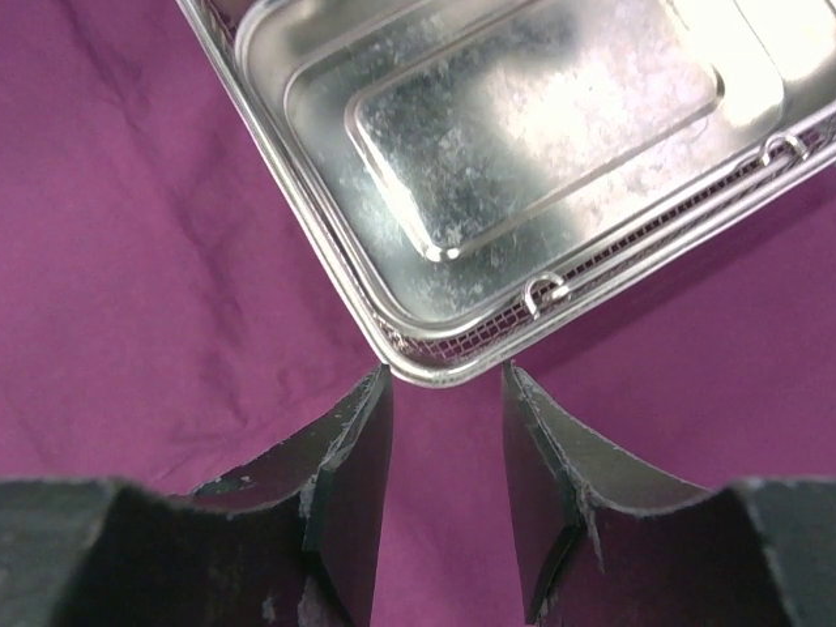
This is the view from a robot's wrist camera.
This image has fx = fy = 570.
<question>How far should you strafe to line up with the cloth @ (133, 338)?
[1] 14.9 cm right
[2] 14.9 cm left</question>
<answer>2</answer>
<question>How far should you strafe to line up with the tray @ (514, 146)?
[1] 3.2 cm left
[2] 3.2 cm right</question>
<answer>2</answer>
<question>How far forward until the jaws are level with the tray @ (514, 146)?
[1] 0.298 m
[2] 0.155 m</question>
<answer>2</answer>
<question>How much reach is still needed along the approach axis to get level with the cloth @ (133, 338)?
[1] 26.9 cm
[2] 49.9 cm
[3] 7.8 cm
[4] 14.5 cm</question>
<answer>3</answer>
